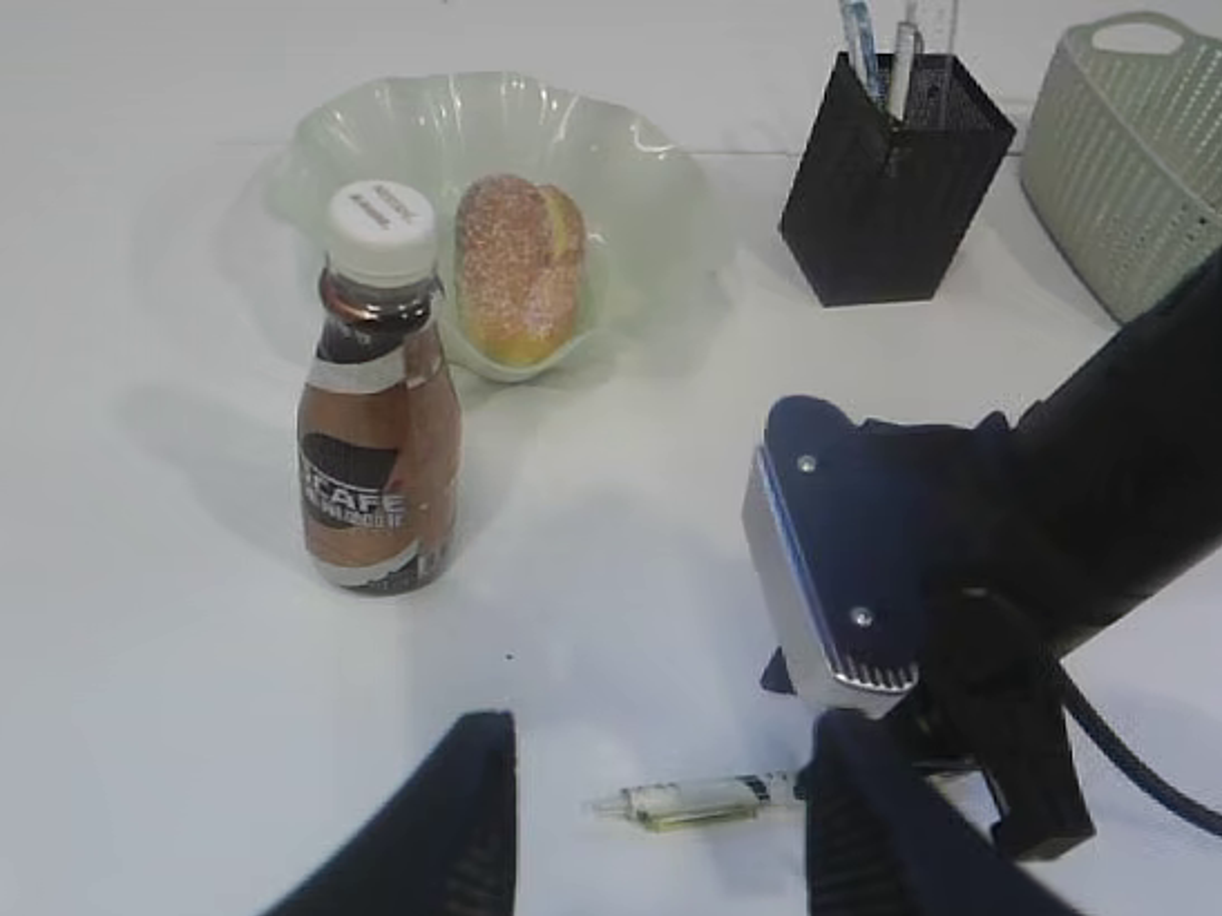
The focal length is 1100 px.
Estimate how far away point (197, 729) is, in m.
0.387
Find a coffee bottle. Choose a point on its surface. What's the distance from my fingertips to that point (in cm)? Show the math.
Where the fingertips would meet: at (666, 789), depth ≈ 12.0 cm
Coffee bottle: at (378, 418), depth ≈ 36.2 cm
Forward = object depth - fingertip depth = 36.2 - 12.0 = 24.2 cm
Right of the fingertips ≈ -9.0 cm
Down from the fingertips ≈ -5.8 cm
Distance = sqrt(forward^2 + right^2 + down^2) = sqrt(24.2^2 + (-9.0)^2 + (-5.8)^2) = 26.5 cm
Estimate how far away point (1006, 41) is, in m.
0.865
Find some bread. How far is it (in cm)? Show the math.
Position in the image: (517, 229)
Opposite edges: (520, 177), (520, 365)
Apparent span = 365 - 177 = 188 px
True span ≈ 9.1 cm
Distance = focal length * true span / apparent span = 1100 * 9.1 / 188 = 53.2 cm
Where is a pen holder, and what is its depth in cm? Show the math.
Position in the image: (883, 199)
Opposite edges: (806, 152), (975, 210)
Apparent span = sqrt((975 - 806)^2 + (210 - 152)^2) = 179 px
True span ≈ 9.5 cm
Distance = focal length * true span / apparent span = 1100 * 9.5 / 179 = 58.4 cm
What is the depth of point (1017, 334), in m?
0.622
